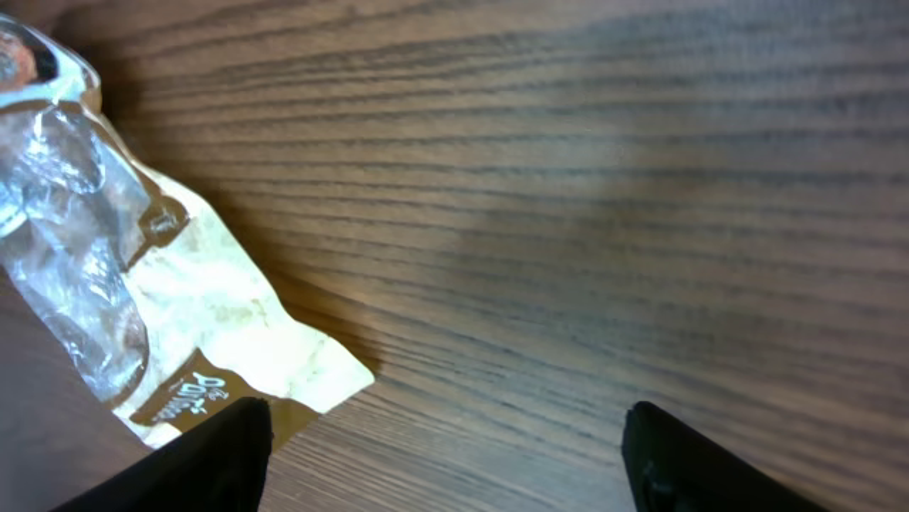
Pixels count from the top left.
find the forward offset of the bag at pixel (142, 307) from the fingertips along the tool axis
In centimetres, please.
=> About 10.0 cm, forward only.
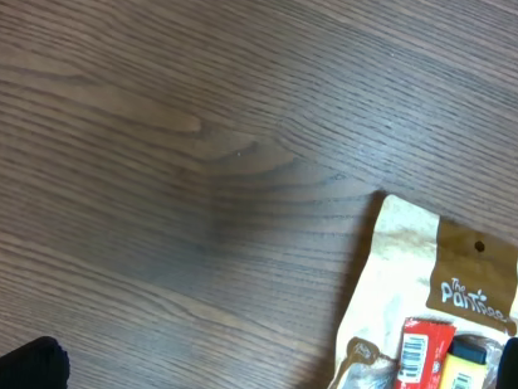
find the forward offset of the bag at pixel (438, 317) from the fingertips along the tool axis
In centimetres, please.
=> About 13.4 cm, forward only.
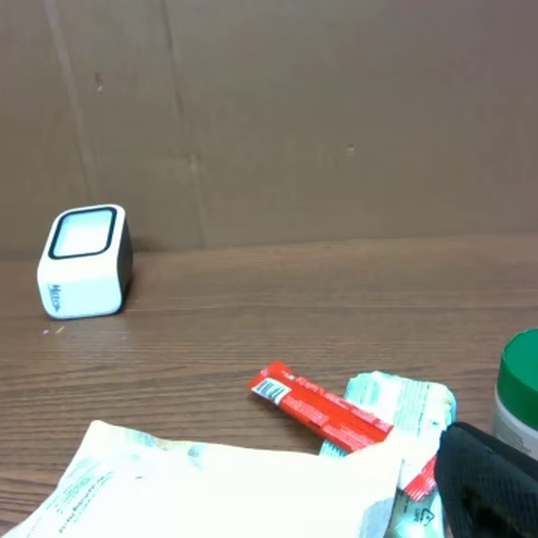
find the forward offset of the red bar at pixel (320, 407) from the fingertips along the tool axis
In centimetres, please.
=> About 18.1 cm, forward only.
